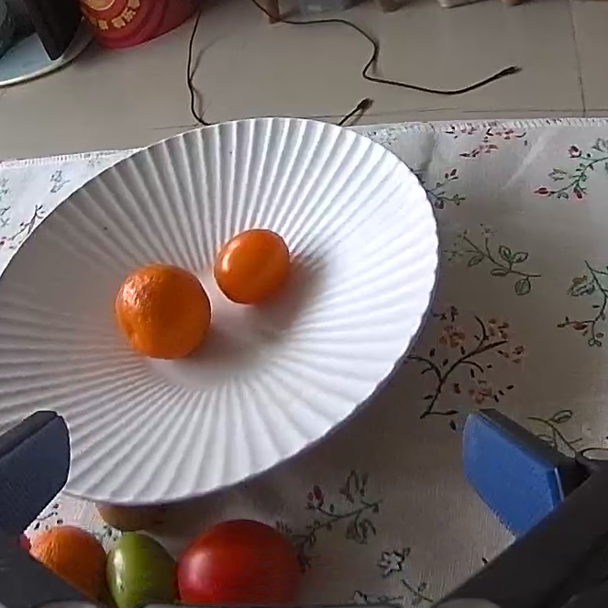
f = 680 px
Measured from the camera, the farther of the big red tomato at (243, 561) and the white ribbed plate is the white ribbed plate.
The distance from the camera to the small orange tomato at (253, 263) is 11 inches.
